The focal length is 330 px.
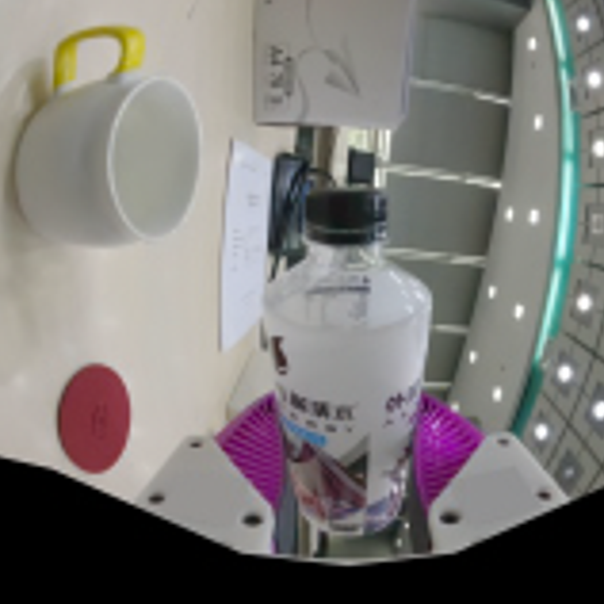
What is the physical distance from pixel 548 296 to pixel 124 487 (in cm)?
390.9

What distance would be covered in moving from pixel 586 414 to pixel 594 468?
0.533 meters

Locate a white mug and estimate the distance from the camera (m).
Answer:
[97,154], 0.101 m

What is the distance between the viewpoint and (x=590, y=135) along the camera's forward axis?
6.276 ft

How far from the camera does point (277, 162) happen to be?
0.600 meters

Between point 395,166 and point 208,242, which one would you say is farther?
point 395,166

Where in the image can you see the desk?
(36, 315)

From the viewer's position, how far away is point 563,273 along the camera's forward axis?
267.6 centimetres

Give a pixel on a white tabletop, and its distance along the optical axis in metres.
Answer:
(74,315), 0.187 metres

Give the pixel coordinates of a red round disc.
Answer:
[97,414]

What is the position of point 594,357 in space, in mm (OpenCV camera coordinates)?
(2406, 574, 1967)

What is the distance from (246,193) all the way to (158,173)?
1.052ft

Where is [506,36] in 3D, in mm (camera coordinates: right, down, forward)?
(3073, -4118, 3175)

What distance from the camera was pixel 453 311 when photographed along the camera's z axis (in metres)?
5.665

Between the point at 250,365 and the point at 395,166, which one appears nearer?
the point at 250,365

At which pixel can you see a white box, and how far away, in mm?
[319,28], 336 mm

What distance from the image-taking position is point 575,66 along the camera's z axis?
1.832 metres

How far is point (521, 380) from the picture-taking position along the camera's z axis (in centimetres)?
340.3

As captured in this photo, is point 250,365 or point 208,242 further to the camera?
point 250,365

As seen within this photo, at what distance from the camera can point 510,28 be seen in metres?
2.938

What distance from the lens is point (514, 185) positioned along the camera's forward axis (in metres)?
3.885

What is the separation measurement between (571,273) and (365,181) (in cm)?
302.2
